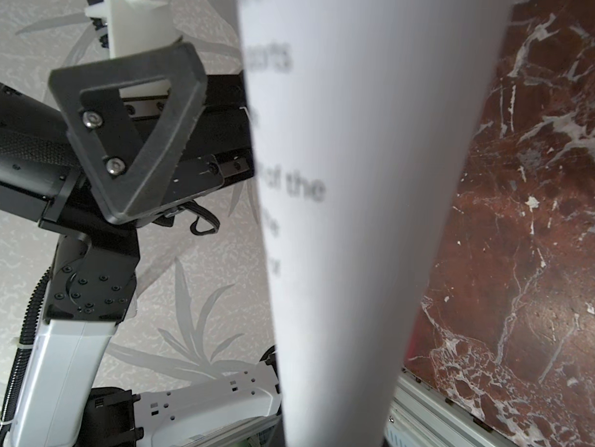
<question>Could you tell me how far apart the spot at [136, 10] and the spot at [241, 313] really are?</question>
<answer>28.6 inches.</answer>
<question>How far is the spot at [136, 10] from me, looking through this camera?</question>
<answer>8.0 inches.</answer>
<question>Range to the spot at [552, 258]?</question>
<answer>9.3 inches.</answer>
<question>Camera distance of the spot at [241, 313]?</question>
<answer>33.5 inches.</answer>
<question>How far back from the lens is the spot at [21, 161]?</question>
<answer>9.1 inches.</answer>
<question>Depth to the spot at [12, 47], please.</question>
<answer>25.7 inches.</answer>
